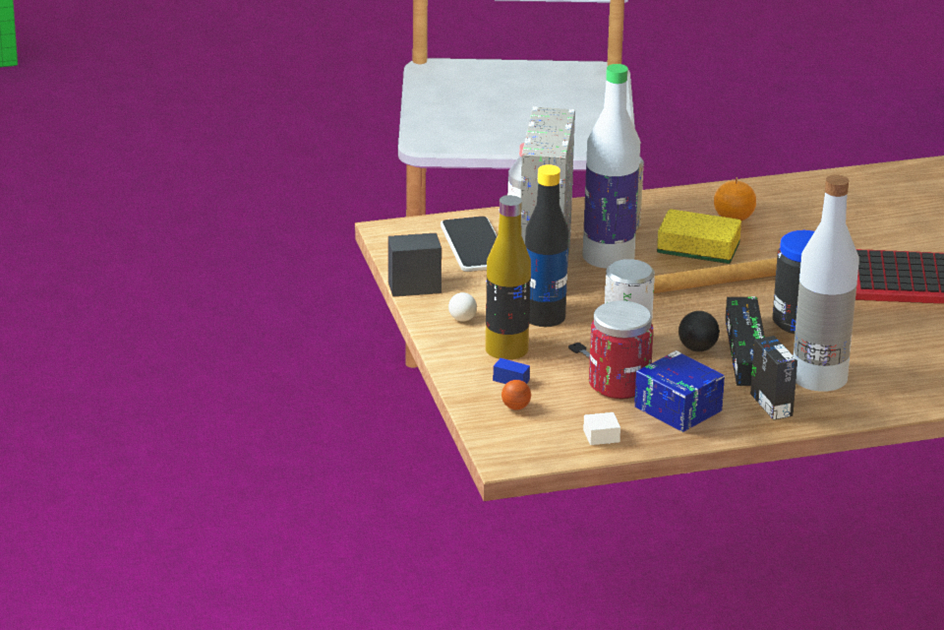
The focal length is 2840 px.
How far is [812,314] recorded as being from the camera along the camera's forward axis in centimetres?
377.7

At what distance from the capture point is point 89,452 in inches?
203.27

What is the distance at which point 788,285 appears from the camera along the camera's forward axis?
12.871 feet

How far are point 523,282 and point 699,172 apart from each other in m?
2.377

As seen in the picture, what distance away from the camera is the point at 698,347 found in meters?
3.890

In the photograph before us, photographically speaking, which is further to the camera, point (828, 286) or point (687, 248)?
point (687, 248)

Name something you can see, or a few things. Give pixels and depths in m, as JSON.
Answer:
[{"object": "ball", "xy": [516, 395], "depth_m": 3.752}, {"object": "sponge", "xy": [699, 236], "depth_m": 4.123}]

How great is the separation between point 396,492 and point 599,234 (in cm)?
111.3

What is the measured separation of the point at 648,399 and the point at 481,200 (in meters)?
2.309

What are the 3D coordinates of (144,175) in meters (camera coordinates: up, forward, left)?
(0.299, 6.105, 0.705)

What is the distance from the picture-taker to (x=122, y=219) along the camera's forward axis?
19.470ft

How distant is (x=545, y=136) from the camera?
3982mm

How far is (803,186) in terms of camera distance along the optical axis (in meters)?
4.345

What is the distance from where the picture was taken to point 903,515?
5.029m

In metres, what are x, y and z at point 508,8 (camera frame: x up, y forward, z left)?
(0.744, 6.894, -0.090)

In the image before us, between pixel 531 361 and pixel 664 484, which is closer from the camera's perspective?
pixel 531 361

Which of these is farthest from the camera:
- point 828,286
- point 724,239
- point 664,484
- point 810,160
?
point 810,160

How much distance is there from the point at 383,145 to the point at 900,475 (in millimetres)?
1616
